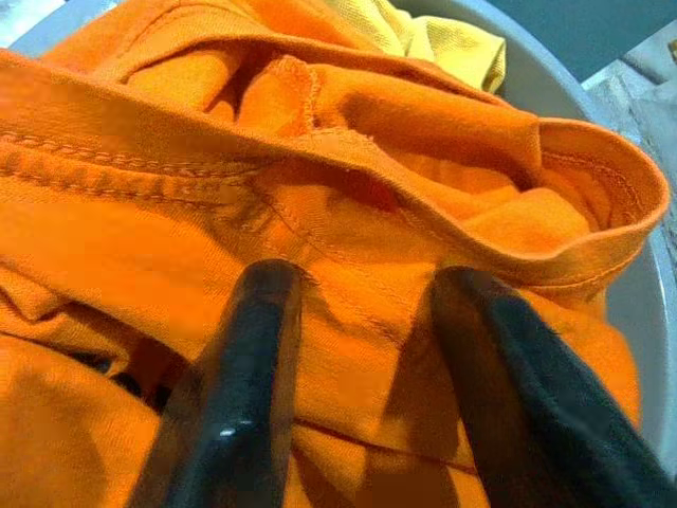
From where the picture was taken, point [508, 358] is about 6.6 cm away.
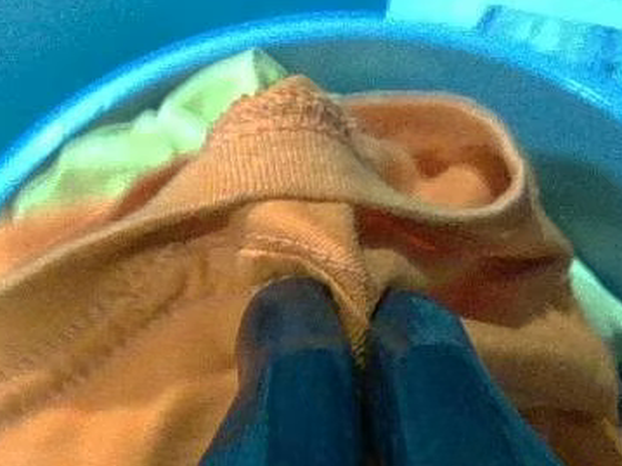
From where the picture was taken, point [78, 375] is about 12.5 cm away.
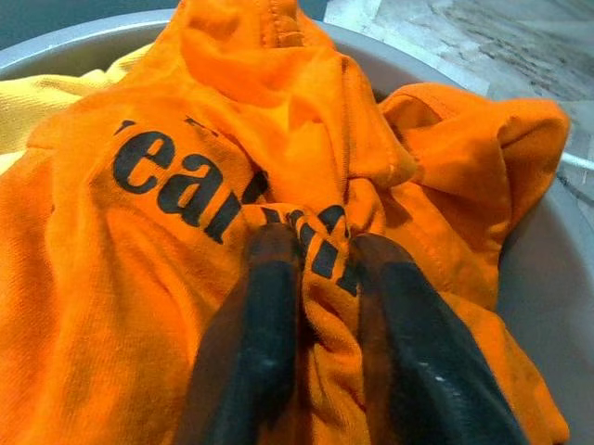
From where the picture was taken, point [173, 386] is about 7.6 cm away.
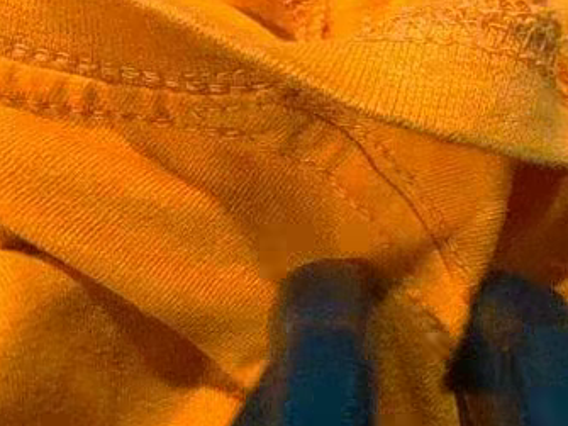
From where the picture was taken, point [253, 85] is about 8.6 cm away.
